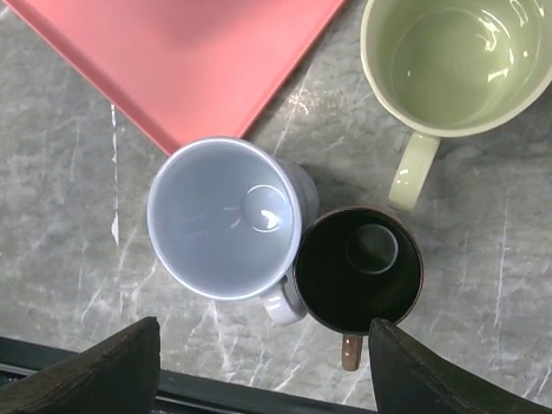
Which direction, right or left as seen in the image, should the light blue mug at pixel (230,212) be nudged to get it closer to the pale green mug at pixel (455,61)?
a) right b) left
a
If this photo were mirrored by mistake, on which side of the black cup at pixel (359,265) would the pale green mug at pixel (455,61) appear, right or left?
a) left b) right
a
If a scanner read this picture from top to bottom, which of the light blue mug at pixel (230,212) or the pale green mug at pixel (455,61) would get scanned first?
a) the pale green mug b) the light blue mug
a
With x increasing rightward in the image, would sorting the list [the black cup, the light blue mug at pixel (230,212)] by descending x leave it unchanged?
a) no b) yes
b
